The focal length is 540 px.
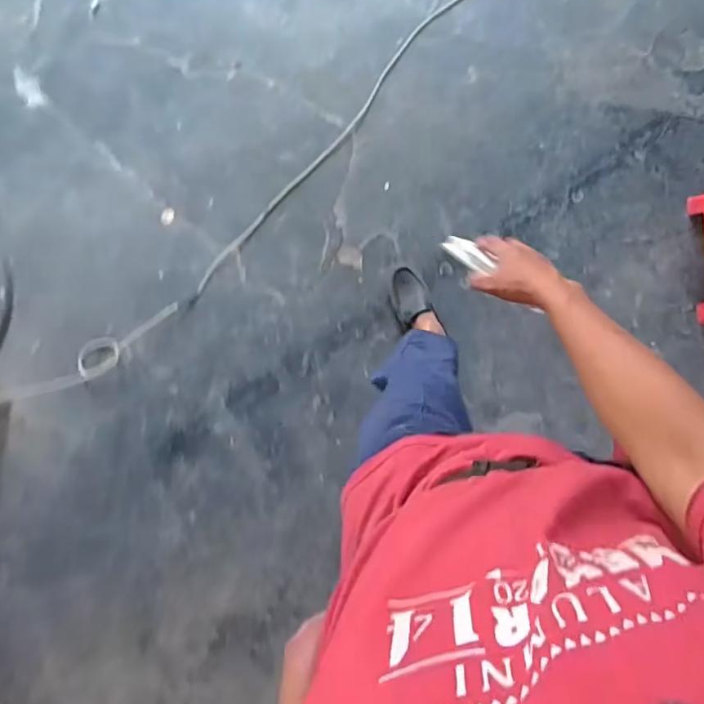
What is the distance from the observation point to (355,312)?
143.7 centimetres

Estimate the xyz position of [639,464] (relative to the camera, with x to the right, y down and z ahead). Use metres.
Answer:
(0.238, 0.089, 0.441)

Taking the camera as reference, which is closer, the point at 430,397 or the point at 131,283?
the point at 430,397

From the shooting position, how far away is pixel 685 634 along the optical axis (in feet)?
0.777

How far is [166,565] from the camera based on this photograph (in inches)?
60.31

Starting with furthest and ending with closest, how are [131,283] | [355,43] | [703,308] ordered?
[131,283]
[355,43]
[703,308]

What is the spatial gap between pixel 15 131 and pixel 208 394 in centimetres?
93.6

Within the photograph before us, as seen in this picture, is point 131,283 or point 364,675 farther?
point 131,283

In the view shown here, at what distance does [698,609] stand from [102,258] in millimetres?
1614

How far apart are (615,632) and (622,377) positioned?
269 millimetres

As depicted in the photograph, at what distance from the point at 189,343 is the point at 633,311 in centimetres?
115.6

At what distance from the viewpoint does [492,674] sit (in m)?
0.269

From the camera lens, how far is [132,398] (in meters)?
1.557

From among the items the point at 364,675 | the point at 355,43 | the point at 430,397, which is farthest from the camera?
the point at 355,43

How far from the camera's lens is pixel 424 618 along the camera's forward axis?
1.044ft

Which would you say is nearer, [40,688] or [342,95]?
[342,95]

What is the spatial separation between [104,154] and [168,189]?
219 millimetres

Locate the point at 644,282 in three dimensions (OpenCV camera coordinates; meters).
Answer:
(0.752, -0.177, 1.285)

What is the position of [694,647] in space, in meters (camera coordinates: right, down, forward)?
(0.142, 0.117, 0.231)

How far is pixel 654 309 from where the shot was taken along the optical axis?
1287 mm

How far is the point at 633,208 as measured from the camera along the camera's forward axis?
1.274 metres

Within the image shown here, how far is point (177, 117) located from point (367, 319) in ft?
2.625

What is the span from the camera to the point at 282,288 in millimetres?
1481
